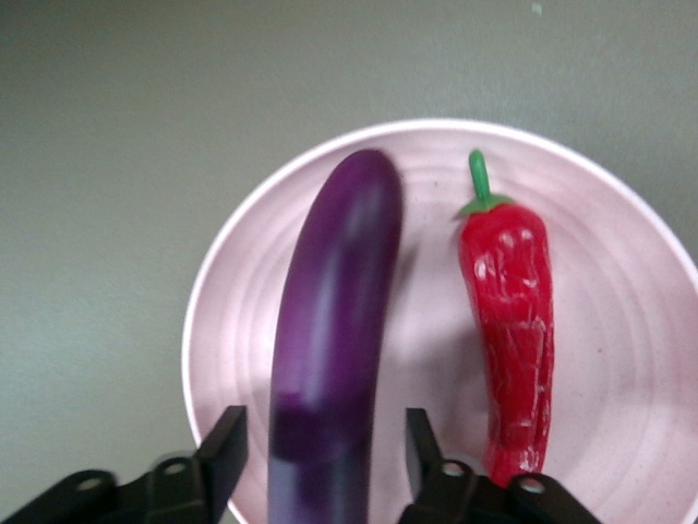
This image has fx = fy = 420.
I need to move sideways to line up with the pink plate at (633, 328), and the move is 4 in right.
